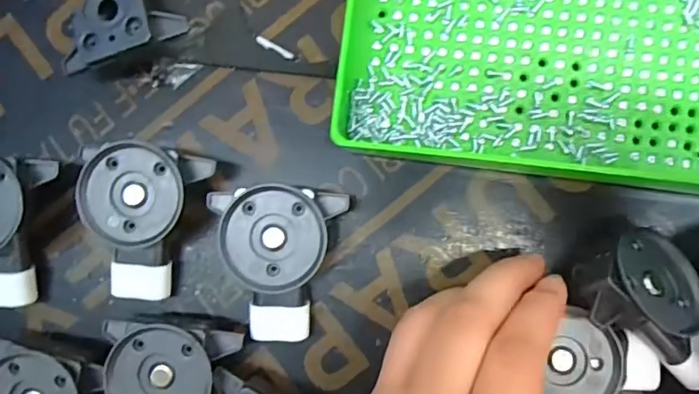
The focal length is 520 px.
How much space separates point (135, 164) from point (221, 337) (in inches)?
3.15

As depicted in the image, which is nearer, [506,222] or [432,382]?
[432,382]

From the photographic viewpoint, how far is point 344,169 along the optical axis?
0.234 metres

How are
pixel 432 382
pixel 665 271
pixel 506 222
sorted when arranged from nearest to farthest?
1. pixel 432 382
2. pixel 665 271
3. pixel 506 222

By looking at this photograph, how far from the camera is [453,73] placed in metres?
0.221

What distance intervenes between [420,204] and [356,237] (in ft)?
0.108

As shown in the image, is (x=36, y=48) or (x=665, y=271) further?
(x=36, y=48)

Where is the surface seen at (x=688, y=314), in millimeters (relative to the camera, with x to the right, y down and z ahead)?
(129, 45, 198)

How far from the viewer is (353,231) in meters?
0.235

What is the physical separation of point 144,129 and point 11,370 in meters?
0.113

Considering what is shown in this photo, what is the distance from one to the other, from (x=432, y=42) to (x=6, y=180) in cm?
18.8

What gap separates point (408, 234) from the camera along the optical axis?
23.5 cm

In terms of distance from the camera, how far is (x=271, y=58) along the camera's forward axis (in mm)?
239

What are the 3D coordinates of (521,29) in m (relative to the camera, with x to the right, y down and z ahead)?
(0.073, -0.071, 0.220)

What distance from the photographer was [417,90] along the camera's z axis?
22.1 centimetres

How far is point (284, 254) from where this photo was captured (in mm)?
209

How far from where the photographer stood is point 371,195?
235mm

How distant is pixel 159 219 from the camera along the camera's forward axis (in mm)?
211

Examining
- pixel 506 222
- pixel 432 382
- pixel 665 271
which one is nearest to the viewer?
pixel 432 382

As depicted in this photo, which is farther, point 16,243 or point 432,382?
point 16,243

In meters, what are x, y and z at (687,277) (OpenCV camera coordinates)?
(0.133, 0.032, 0.205)

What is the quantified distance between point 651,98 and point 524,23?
2.40 inches

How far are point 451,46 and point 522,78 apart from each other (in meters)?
0.033
